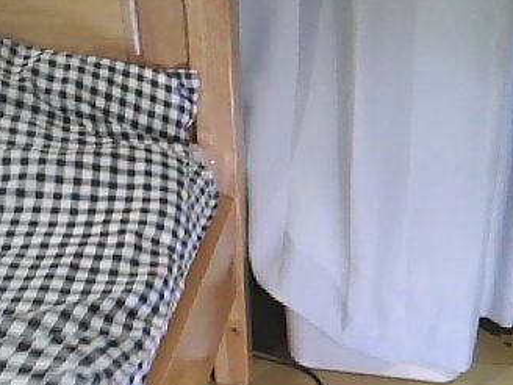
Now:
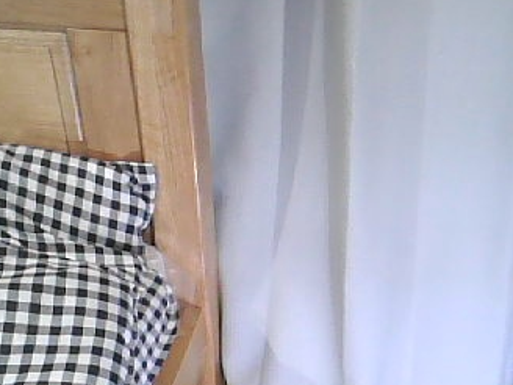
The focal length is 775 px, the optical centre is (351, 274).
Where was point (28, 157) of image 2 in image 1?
[98, 64]
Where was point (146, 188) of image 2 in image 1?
[191, 91]
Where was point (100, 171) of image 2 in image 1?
[155, 76]
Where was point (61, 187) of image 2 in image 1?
[125, 88]
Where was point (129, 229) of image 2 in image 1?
[177, 124]
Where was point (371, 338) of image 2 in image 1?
[373, 227]
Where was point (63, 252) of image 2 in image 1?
[128, 138]
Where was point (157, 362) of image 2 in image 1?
[203, 227]
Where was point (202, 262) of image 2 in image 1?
[235, 157]
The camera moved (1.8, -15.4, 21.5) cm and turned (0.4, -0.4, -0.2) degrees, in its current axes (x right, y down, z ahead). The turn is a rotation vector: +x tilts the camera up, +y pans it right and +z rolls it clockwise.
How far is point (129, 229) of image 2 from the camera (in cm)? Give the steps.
Match in image 1: (177, 124)
Lens distortion: small
Corrected for the turn = (177, 124) rotated by (-0.4, 0.4, 0.2) degrees = (183, 129)
Disparity in y = 129 - 229 = -100 px
Pixels from centre = 129 - 274 = -145 px
Depth = (focal length * move down - pixels from centre * move ahead) / disparity = (775 * (-15.4) - (-145) * 21.5) / (-100) = (-11935 - (-3117.5)) / (-100) = -8817.5 / (-100) = 88.2 cm
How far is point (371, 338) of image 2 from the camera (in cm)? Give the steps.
Match in image 1: (373, 227)
Lens distortion: small
Corrected for the turn = (373, 227) rotated by (-0.4, 0.4, 0.2) degrees = (379, 233)
Disparity in y = 233 - 338 = -105 px
Pixels from centre = 233 - 274 = -41 px
Depth = (focal length * move down - pixels from centre * move ahead) / disparity = (775 * (-15.4) - (-41) * 21.5) / (-105) = (-11935 - (-881.5)) / (-105) = -11053.5 / (-105) = 105.3 cm
